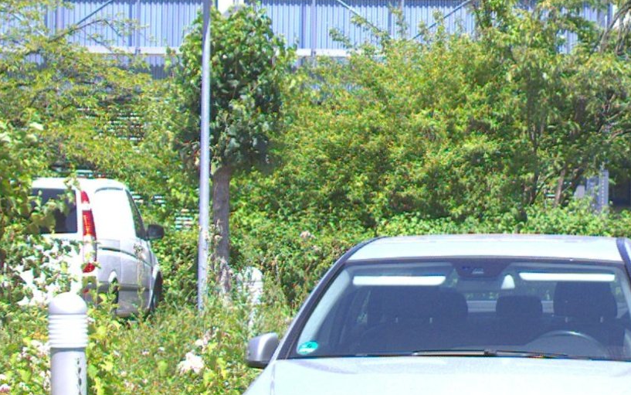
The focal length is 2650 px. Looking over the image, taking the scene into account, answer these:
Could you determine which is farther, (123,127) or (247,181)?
(123,127)

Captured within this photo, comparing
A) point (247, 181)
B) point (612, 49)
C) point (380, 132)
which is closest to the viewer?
point (247, 181)

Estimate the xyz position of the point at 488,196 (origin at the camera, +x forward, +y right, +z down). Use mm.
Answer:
(34607, 2268, -10)

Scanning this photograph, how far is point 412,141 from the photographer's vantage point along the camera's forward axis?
114ft

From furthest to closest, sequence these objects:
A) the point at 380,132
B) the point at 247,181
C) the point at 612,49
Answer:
the point at 612,49
the point at 380,132
the point at 247,181

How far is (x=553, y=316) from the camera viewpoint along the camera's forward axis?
40.3 feet

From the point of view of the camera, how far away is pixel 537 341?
38.9 feet

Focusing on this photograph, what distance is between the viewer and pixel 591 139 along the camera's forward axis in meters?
36.3

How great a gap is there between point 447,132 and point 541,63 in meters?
1.95

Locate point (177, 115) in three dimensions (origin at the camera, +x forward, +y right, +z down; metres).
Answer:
(36.26, -1.89, -1.11)

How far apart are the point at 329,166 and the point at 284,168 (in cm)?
409

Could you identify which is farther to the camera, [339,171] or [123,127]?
[123,127]

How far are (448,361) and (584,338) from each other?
1323 millimetres

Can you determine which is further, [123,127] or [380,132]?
[123,127]

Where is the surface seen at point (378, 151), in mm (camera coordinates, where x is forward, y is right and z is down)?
(35541, 855, -622)

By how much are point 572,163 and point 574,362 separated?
974 inches

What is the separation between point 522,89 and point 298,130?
536 centimetres

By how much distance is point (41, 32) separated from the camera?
37.8 meters

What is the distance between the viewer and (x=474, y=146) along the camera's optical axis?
34.8m

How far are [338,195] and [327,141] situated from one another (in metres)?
1.33

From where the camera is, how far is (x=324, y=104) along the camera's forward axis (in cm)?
3690

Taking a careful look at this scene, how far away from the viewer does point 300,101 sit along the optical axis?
31.4 metres

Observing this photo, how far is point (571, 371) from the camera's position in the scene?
9846mm
